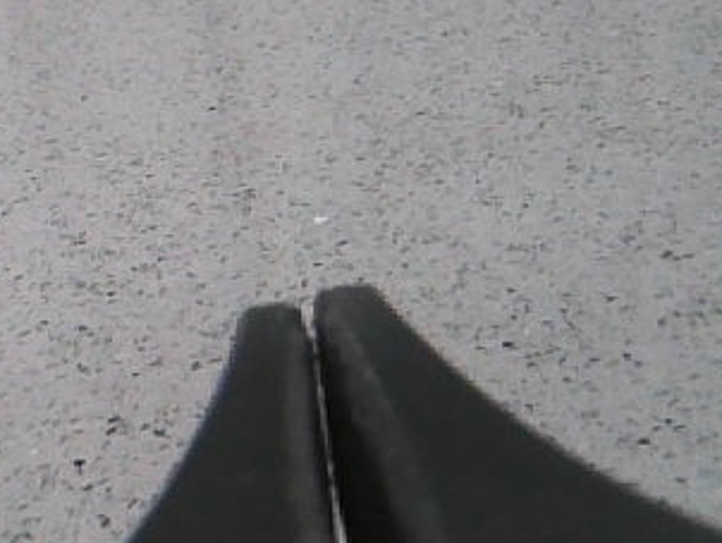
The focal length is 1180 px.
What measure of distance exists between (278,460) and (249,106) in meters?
0.296

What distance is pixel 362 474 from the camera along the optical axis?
0.092 metres

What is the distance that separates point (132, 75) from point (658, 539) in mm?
346

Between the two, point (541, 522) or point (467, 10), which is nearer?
point (541, 522)

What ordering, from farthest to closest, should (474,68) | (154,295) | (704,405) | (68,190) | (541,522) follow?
(474,68)
(68,190)
(154,295)
(704,405)
(541,522)

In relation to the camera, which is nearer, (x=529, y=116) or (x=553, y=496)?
(x=553, y=496)

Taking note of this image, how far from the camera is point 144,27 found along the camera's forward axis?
42.8 centimetres

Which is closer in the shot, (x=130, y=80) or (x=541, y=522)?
(x=541, y=522)

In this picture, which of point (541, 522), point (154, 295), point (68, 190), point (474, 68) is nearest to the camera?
point (541, 522)

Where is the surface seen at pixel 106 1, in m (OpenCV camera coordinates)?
(-0.100, -0.107, 0.451)

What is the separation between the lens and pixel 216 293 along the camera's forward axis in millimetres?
289

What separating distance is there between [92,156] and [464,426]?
0.914 ft

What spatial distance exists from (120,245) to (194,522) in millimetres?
242

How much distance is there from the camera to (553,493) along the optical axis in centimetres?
7.8

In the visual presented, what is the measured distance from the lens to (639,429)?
24.7 centimetres

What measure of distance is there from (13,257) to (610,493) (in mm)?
251

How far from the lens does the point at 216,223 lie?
31.5 centimetres

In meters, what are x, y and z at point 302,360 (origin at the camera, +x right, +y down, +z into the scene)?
(-0.005, 0.007, 0.098)

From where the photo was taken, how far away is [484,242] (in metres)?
0.301

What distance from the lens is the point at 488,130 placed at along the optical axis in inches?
13.70

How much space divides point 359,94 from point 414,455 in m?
0.296

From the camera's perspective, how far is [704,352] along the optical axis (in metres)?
0.265

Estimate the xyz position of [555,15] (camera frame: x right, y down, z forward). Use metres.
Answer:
(0.068, -0.089, 0.412)
